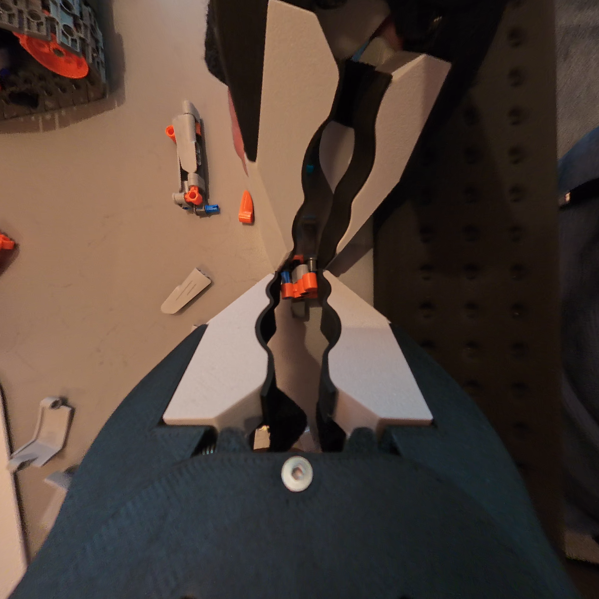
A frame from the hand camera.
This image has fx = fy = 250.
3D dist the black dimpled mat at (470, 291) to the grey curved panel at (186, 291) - 0.176 metres
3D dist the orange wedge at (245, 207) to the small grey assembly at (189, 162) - 0.046 metres
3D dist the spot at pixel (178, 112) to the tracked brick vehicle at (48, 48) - 0.083 metres
